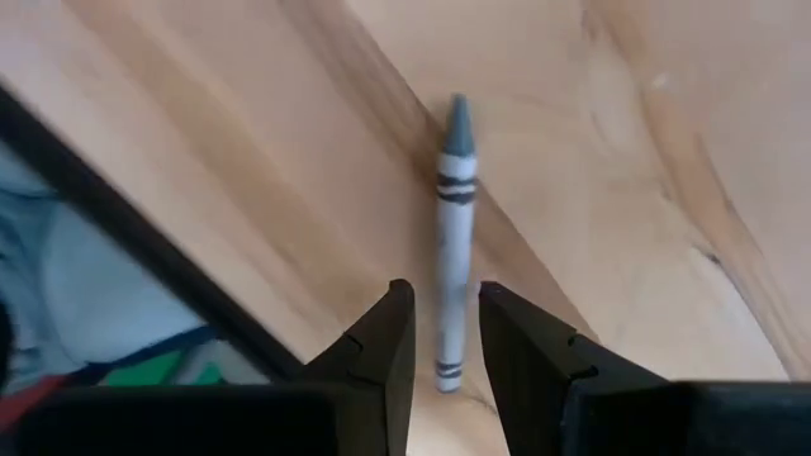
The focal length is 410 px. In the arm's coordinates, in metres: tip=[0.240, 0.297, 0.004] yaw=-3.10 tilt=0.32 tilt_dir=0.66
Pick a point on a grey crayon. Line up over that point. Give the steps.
Grey crayon: pixel (451, 241)
Going straight down, the gripper lands at: (456, 288)
Gap right in the image ≈ -0.002 m
Gap up in the image ≈ 0.015 m
Image right, in the arm's axes = (cos(yaw), sin(yaw)) = (cos(-3.10), sin(-3.10)) = (-0.999, -0.042)
Image up, in the arm's axes = (-sin(yaw), cos(yaw)) = (0.042, -0.999)
Move = gap right × image right + gap up × image up = -0.002 × (-0.999, -0.042) + 0.015 × (0.042, -0.999) = (0.003, -0.015) m
Target = tip + move = (0.240, 0.297) + (0.003, -0.015) = (0.243, 0.282) m
Distance to move = √(0.003² + (-0.015)²) = 0.015 m
Lined up already (within 0.02 m)? 0.015 < 0.02, so yes
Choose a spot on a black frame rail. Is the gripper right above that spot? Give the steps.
Black frame rail: pixel (151, 241)
Going straight down, the gripper lands at: (456, 288)
Gap right in the image ≈ -0.102 m
Gap up in the image ≈ -0.002 m
Image right, in the arm's axes = (cos(yaw), sin(yaw)) = (cos(-3.10), sin(-3.10)) = (-0.999, -0.042)
Image up, in the arm's axes = (-sin(yaw), cos(yaw)) = (0.042, -0.999)
Move = gap right × image right + gap up × image up = -0.102 × (-0.999, -0.042) + (-0.002) × (0.042, -0.999) = (0.102, 0.006) m
Target = tip + move = (0.240, 0.297) + (0.102, 0.006) = (0.342, 0.303) m
Distance to move = √(0.102² + 0.006²) = 0.102 m
Lined up (within 0.02 m)? 0.102 ≥ 0.02, so no
